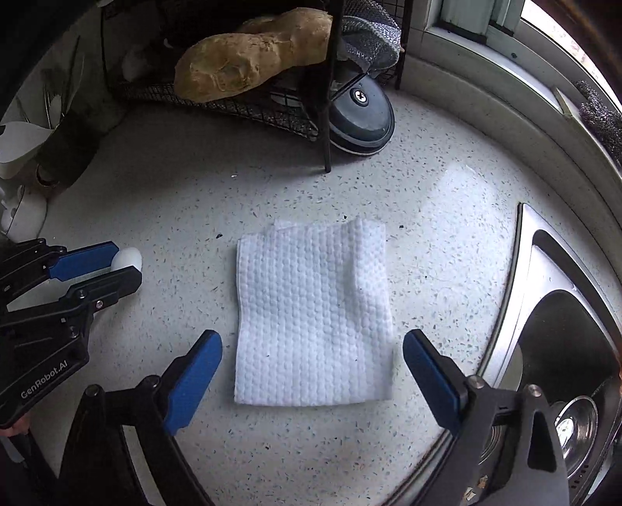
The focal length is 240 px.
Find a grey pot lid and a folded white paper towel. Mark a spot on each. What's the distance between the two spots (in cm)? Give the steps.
Grey pot lid: pixel (358, 121), depth ≈ 13.3 cm
Folded white paper towel: pixel (311, 311), depth ≈ 11.9 cm
Gap across the image ≈ 12.0 cm
Depth gap = 13.3 - 11.9 = 1.4 cm
Distance = √(gap across the image² + depth gap²) = √(12.0² + 1.4²) = 12.1 cm
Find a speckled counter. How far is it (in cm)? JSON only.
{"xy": [447, 218], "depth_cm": 13.9}
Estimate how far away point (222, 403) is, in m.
0.111
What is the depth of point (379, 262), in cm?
12.1
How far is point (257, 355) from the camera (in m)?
0.111
